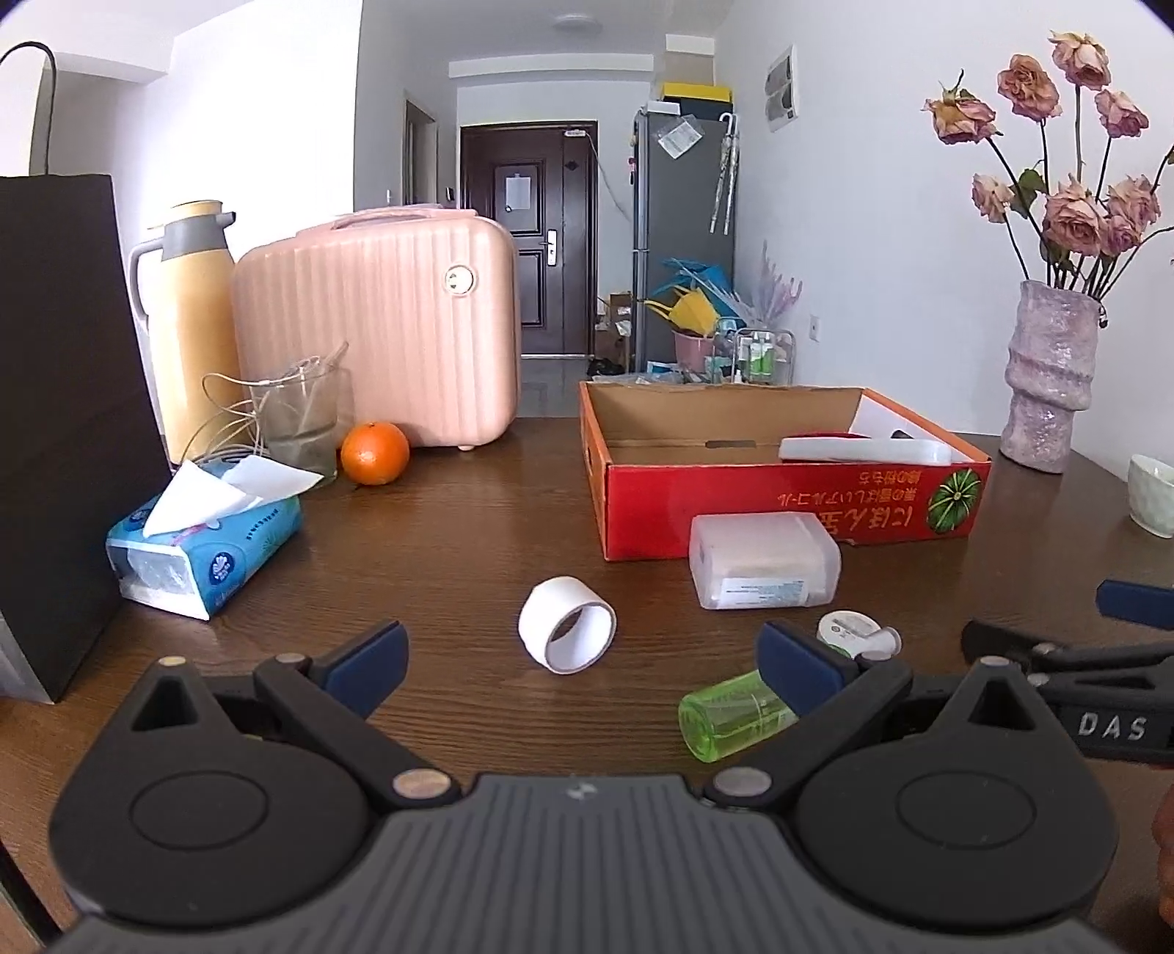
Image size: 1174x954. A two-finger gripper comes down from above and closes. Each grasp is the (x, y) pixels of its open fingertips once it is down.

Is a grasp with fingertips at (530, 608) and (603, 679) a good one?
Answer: Yes

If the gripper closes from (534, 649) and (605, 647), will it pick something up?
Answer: No

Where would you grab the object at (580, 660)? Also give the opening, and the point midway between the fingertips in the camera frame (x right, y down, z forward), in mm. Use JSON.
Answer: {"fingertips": [[490, 649], [639, 625]], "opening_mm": 79, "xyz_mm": [-9, 76, 274]}

